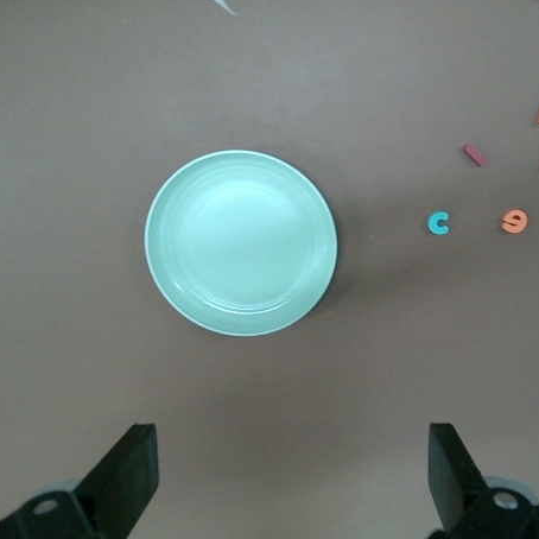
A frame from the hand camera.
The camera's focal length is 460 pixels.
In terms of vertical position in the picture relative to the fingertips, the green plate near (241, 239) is further up.
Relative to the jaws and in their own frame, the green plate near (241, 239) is 78 millimetres to the left, 55 millimetres up and 336 millimetres forward.
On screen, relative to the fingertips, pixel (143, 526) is lower.
